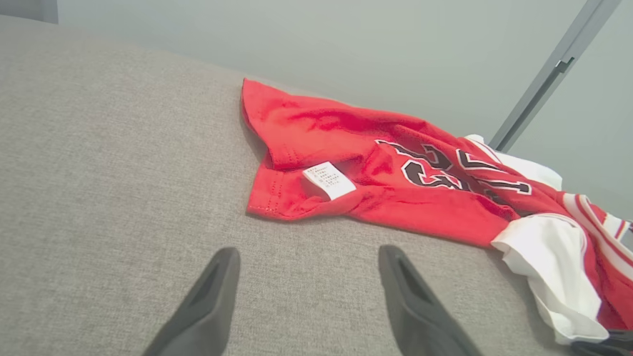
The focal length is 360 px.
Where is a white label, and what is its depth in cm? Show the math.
Pixel: (323, 174)
Opposite edges: (314, 166), (344, 194)
Size in the image = √((344 - 314)² + (194 - 166)²) = 41 px
Actual size ≈ 2.9 cm
Distance = focal length × actual size / size in the image = 360 × 2.9 / 41 = 25.5 cm
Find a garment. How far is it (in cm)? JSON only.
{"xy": [440, 189], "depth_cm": 28.1}
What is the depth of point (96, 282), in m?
0.161
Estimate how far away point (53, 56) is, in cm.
30.6
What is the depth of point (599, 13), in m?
0.673
